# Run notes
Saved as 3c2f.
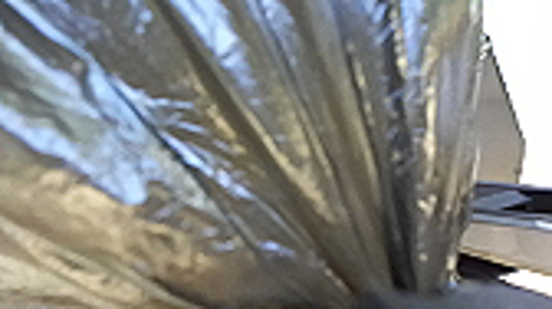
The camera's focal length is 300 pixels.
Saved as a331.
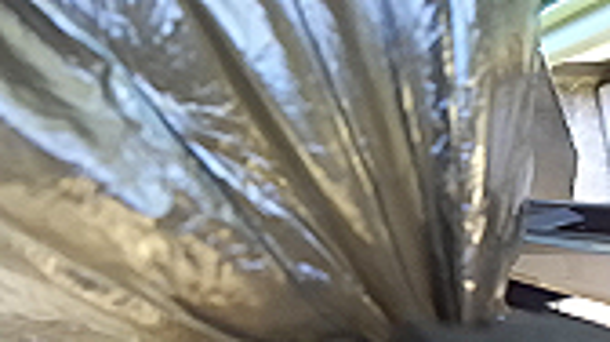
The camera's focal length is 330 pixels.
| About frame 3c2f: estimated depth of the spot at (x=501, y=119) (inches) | 22 |
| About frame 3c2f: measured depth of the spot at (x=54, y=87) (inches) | 3 |
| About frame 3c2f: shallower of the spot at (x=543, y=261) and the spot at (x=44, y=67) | spot at (x=44, y=67) |
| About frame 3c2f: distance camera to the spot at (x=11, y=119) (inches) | 3 |
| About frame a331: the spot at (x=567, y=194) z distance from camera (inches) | 23 |
